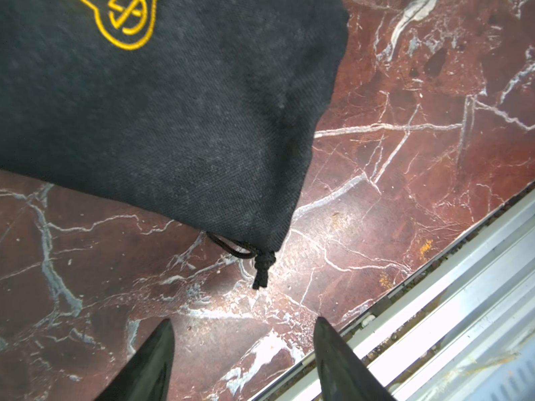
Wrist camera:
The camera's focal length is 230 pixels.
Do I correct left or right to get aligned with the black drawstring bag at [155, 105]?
Left.
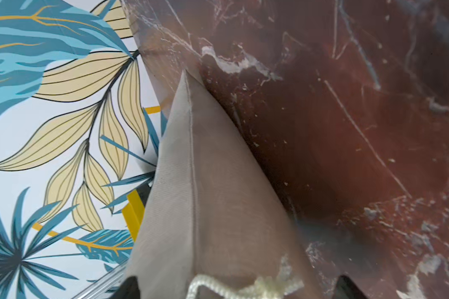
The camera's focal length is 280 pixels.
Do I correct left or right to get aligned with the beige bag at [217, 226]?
Left.
